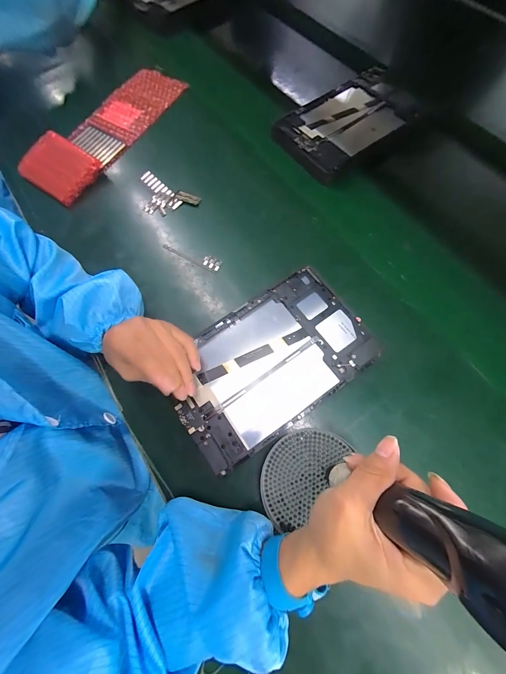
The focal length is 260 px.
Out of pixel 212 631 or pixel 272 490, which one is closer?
pixel 212 631

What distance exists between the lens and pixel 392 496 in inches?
6.80

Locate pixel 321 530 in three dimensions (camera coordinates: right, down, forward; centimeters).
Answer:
(4.7, 13.4, 18.2)

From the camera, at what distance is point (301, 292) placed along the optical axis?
0.338 meters

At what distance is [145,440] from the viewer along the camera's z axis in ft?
1.069

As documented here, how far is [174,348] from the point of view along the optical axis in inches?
10.94

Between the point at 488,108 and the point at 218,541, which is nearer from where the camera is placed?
the point at 218,541

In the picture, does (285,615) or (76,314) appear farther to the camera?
(76,314)

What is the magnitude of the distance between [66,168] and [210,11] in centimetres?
59.0

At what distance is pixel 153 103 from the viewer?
505mm

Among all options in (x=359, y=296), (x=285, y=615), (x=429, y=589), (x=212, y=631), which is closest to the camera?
(x=429, y=589)

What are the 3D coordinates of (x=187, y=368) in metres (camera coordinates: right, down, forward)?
(-0.071, 0.034, 0.282)

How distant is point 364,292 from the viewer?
1.180ft

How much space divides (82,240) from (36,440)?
422 millimetres

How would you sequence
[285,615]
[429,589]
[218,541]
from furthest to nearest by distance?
[218,541] > [285,615] > [429,589]

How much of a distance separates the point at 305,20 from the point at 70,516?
3.268 feet

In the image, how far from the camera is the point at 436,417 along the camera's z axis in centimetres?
30.2

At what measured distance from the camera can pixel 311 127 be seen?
1.453 ft

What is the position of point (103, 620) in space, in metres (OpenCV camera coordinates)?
(-0.121, 0.230, 0.214)

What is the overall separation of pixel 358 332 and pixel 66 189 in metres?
0.509

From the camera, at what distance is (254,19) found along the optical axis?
0.610 meters

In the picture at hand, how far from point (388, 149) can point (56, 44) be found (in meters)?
0.680

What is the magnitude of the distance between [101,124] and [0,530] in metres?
0.628
